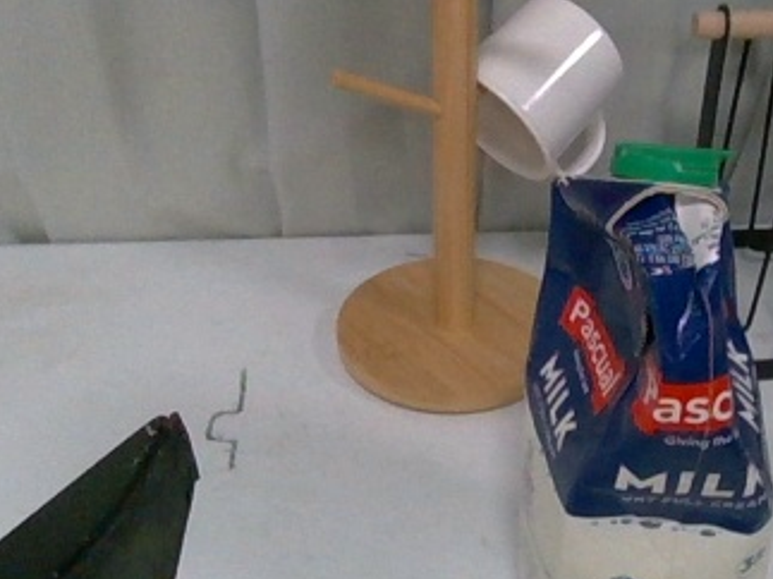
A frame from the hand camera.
(1) to point at the milk at pixel (649, 532) how must the gripper move in left right and up down
Use m.
Solution: Slide 0.041m right and 0.148m down.
(2) how much further does the gripper need to advance to be level with the milk at pixel (649, 532)
Use m.
Solution: 0.119m.
